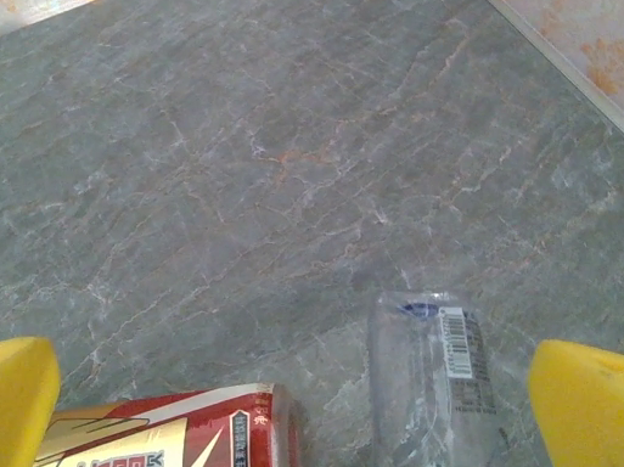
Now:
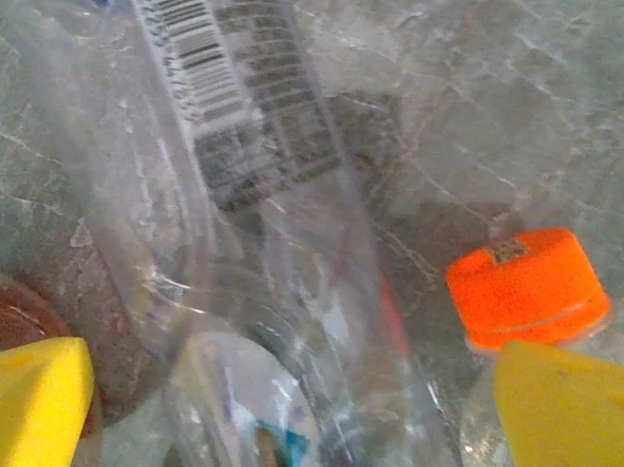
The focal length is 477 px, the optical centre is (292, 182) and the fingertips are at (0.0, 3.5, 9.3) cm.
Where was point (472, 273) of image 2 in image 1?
out of view
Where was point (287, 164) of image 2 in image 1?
[481, 402]
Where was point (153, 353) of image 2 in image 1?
out of view
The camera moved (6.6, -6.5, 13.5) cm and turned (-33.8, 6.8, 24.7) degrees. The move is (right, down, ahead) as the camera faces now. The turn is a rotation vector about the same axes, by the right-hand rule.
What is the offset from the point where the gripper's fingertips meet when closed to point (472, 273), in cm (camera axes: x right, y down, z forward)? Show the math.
In image 1: out of view, so can't triangulate
Depth by eye ≈ 11.5 cm
Right of the camera = (x - centre x) * depth / focal length = (472 - 292) * 11.5 / 477 = 4.3 cm
Down from the camera = (y - centre y) * depth / focal length = (273 - 182) * 11.5 / 477 = 2.2 cm
Offset = (right, down, depth) - fingertips = (4.3, 2.2, 11.5) - (0.0, 3.5, 9.3) = (4.3, -1.3, 2.2) cm
If I closed now, would that point be between the fingertips? no
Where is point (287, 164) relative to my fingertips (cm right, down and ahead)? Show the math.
In image 1: (481, 402)
Lens distortion: small
With the camera's turn undone = (481, 402) rotated by (33.8, -6.8, -24.7) degrees = (422, 33)
Disparity in x = 422 - 287 = 135 px
Pixels from centre = 422 - 292 = 130 px
Depth = (focal length * move right - pixels from centre * move ahead) / disparity = (477 * 6.6 - 130 * 13.5) / 135 = (3148.2 - 1755) / 135 = 1393.2 / 135 = 10.3 cm
Right of the camera = (x - centre x) * depth / focal length = (287 - 292) * 10.3 / 477 = -0.1 cm
Down from the camera = (y - centre y) * depth / focal length = (164 - 182) * 10.3 / 477 = -0.4 cm
Offset = (right, down, depth) - fingertips = (-0.1, -0.4, 10.3) - (0.0, 3.5, 9.3) = (-0.1, -3.9, 1.0) cm
If I closed now, would that point be between the fingertips? no
